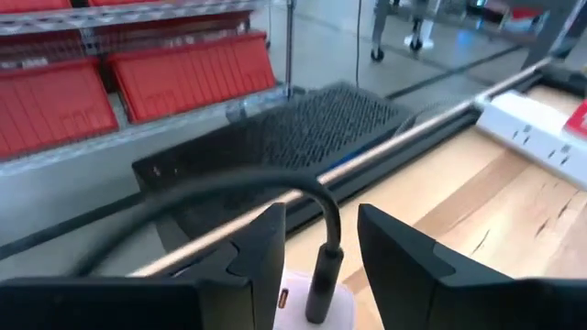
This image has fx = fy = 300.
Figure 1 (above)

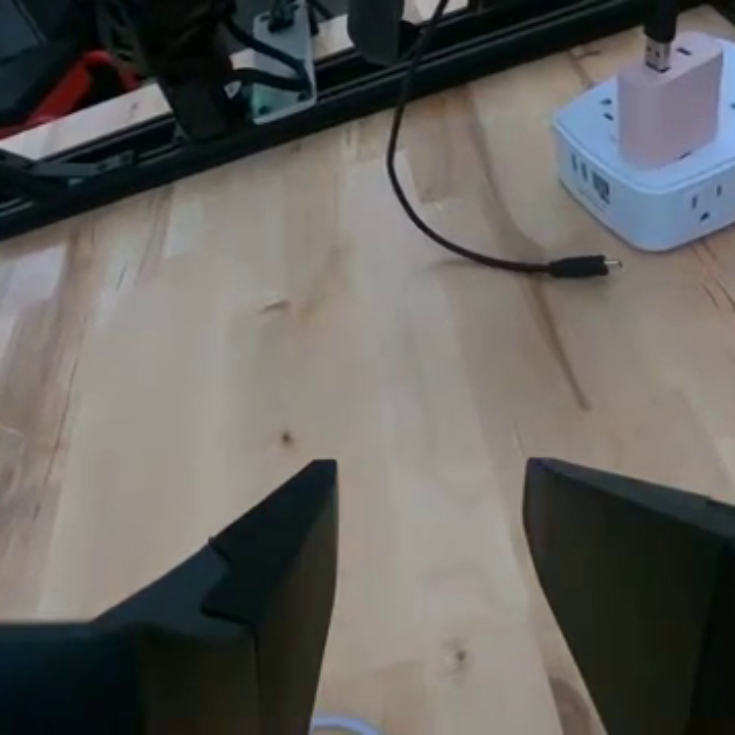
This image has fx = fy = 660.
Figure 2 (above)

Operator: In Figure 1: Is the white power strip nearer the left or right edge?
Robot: right
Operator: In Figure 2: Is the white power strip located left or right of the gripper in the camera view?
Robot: right
